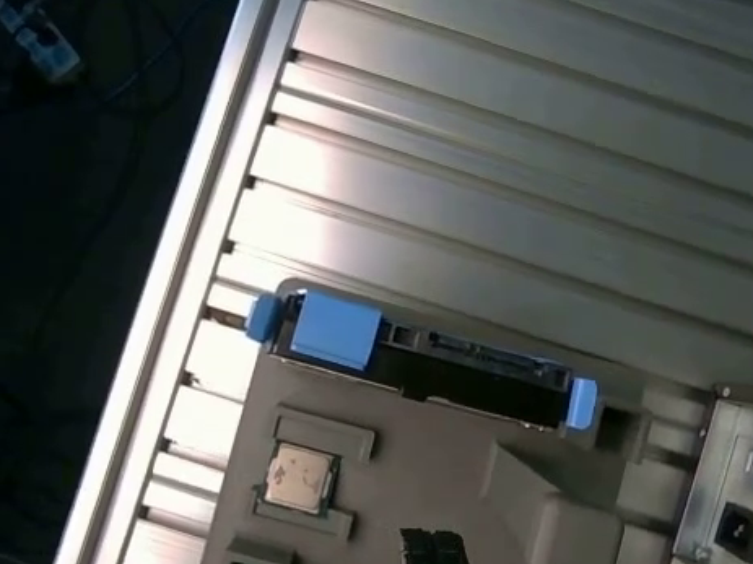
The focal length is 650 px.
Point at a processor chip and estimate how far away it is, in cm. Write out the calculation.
Location: (298, 481)
Edge pixels: (269, 471), (331, 486)
Apparent size = sqrt((331 - 269)**2 + (486 - 471)**2) = 64 px
True size ~ 3.5 cm
Depth = focal length * true size / apparent size = 650 * 3.5 / 64 = 35.5 cm
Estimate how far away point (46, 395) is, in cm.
117.1
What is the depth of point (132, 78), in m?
1.195
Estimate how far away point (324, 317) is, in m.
0.213
